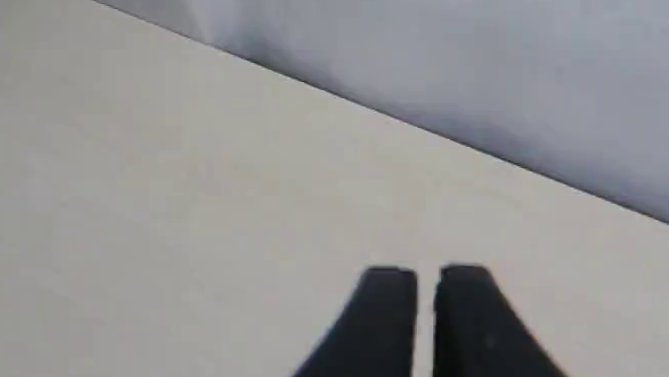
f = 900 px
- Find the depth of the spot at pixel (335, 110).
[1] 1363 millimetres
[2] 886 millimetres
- 2
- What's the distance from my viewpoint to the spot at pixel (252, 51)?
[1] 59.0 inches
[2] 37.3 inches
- 2
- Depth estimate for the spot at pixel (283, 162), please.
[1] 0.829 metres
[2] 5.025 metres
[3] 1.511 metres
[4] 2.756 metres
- 1
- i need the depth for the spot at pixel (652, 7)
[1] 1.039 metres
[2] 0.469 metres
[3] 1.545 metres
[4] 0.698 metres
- 4
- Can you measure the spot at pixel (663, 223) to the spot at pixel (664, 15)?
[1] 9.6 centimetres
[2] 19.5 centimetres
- 2
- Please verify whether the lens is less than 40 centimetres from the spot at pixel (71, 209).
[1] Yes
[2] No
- 2
